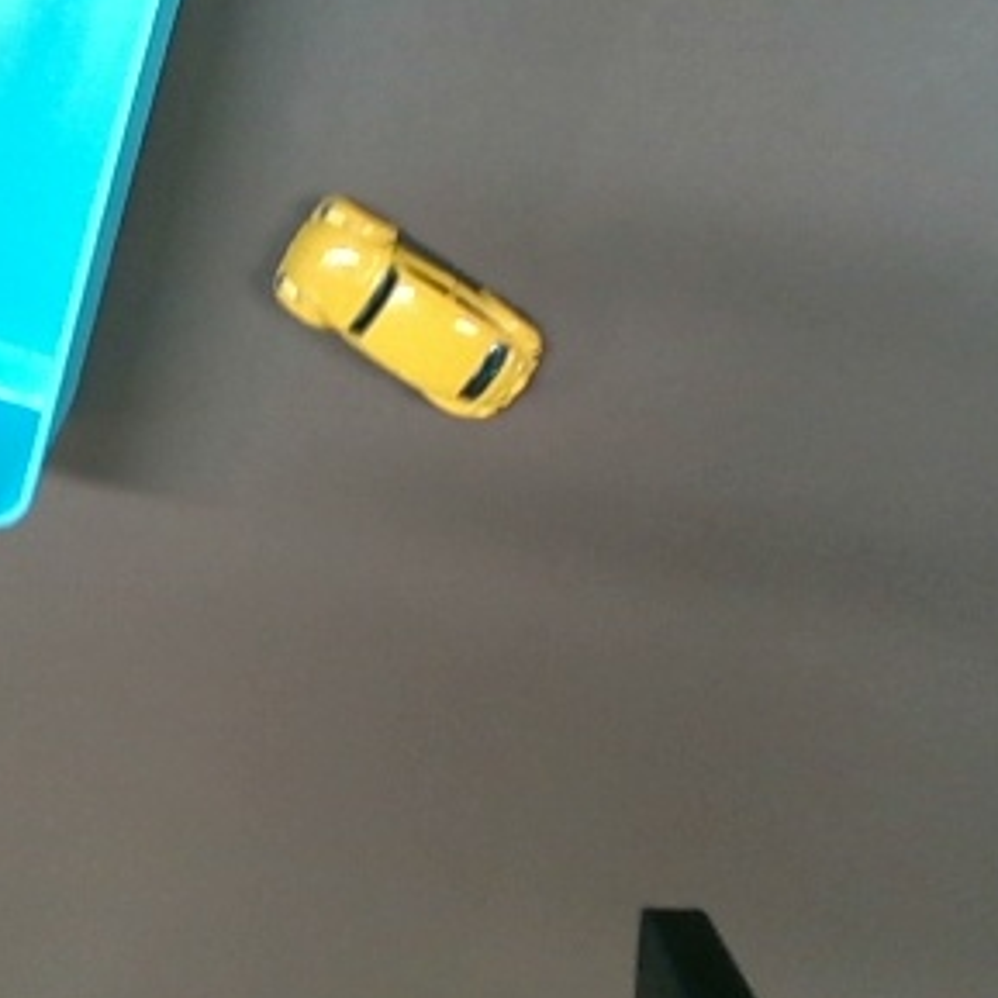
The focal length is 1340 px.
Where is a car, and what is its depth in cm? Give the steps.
Position in the image: (412, 309)
Edges: (295, 239), (522, 390)
Size in the image = sqrt((522 - 295)**2 + (390 - 239)**2) = 273 px
Actual size ~ 10.4 cm
Depth = focal length * actual size / size in the image = 1340 * 10.4 / 273 = 51.0 cm
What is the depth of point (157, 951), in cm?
62.3
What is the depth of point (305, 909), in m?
0.613
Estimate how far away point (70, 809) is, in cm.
60.1
